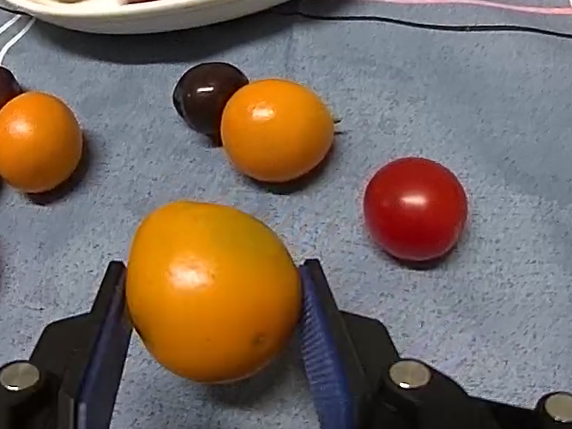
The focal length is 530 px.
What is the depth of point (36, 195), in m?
0.204
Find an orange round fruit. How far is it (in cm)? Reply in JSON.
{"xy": [212, 288], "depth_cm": 9.8}
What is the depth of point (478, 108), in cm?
18.8
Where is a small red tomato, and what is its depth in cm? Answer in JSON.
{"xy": [417, 199], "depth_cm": 14.3}
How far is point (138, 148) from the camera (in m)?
0.211
